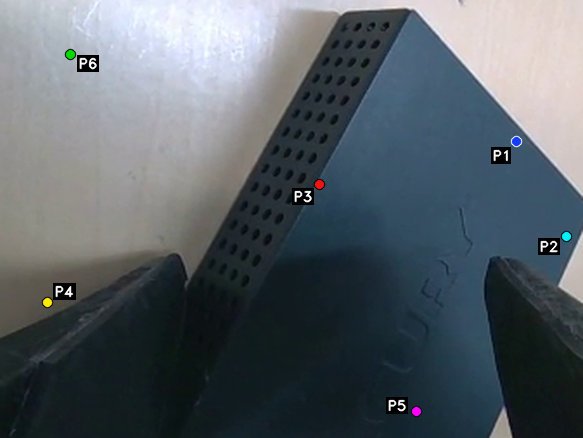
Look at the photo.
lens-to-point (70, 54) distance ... 13cm
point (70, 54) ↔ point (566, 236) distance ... 14cm
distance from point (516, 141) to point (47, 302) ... 12cm
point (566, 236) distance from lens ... 19cm
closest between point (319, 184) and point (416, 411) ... point (319, 184)
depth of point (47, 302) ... 14cm
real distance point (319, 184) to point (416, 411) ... 7cm
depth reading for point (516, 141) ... 17cm
